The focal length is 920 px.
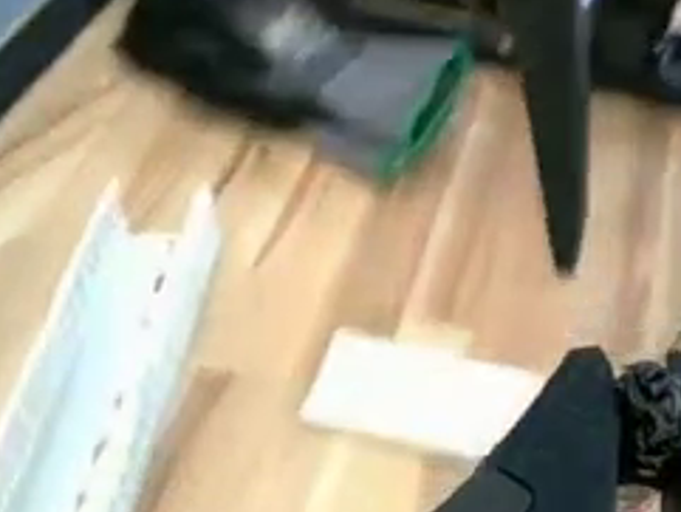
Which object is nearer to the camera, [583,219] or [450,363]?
[583,219]

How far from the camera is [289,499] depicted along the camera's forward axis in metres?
0.46

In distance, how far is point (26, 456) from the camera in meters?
0.46

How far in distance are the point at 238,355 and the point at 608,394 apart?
1.399ft

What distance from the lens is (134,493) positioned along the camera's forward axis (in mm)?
459

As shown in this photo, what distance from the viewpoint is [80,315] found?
495 millimetres

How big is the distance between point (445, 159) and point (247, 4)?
16.7 cm

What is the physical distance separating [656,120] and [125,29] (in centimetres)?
36.5

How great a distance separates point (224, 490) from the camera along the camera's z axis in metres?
0.46

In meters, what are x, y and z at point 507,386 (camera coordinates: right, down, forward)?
(0.089, 0.069, 0.483)

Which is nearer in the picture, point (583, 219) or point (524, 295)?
point (583, 219)

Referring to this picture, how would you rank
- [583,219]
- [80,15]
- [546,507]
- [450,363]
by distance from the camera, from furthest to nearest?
[80,15]
[450,363]
[583,219]
[546,507]

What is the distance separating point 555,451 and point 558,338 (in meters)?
0.43

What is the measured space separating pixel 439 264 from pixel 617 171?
14.5 centimetres

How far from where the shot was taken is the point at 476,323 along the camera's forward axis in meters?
0.51

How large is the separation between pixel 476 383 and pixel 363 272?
0.312 ft

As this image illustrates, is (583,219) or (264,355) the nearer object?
(583,219)

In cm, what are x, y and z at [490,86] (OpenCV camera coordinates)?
(10.5, -11.9, 63.5)

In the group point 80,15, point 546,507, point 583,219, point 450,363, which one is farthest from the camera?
point 80,15

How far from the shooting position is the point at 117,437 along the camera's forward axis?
1.519 ft

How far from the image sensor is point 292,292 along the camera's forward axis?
1.730 ft

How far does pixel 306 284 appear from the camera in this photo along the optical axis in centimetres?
52.9

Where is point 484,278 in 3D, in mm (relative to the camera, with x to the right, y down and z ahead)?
(84, 13, 525)
